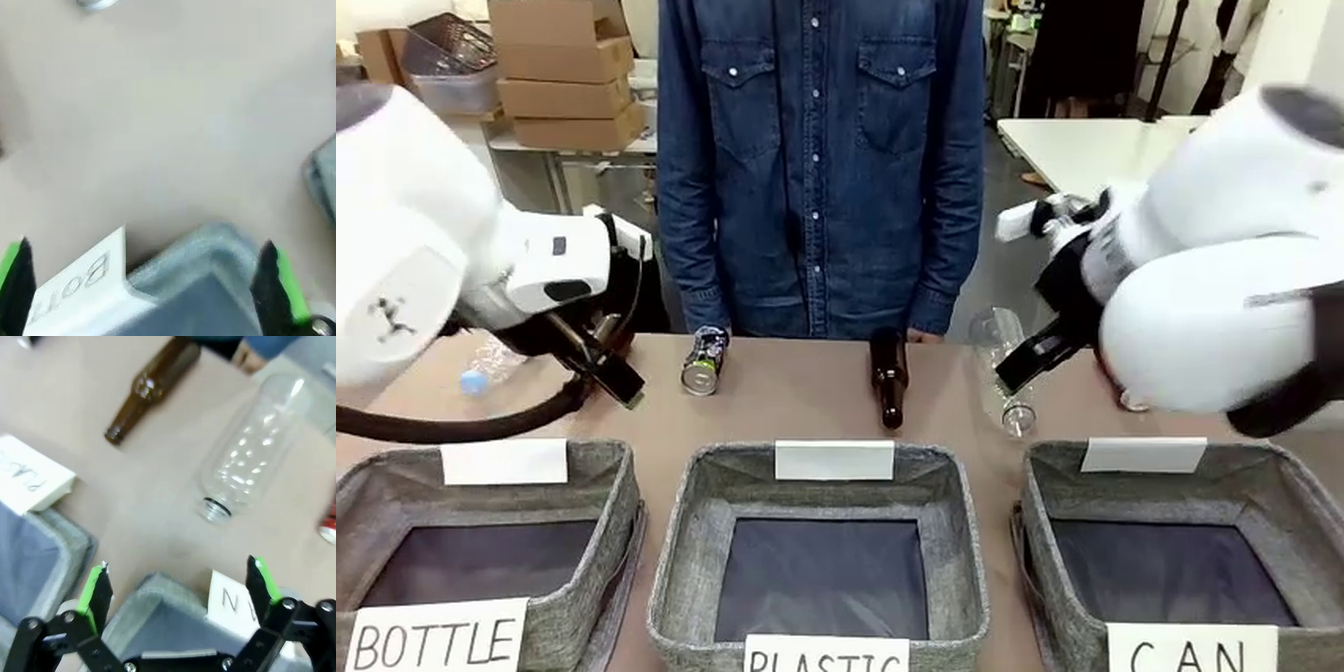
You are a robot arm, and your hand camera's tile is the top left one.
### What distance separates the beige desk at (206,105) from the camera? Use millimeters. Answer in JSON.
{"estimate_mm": 324}

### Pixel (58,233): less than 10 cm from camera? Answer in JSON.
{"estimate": false}

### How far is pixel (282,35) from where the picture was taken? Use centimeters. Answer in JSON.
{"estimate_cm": 31.8}

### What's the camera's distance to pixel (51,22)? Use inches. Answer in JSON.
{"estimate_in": 13.2}

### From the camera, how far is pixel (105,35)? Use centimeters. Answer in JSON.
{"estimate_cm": 33.0}

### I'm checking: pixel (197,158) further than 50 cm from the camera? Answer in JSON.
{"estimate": false}

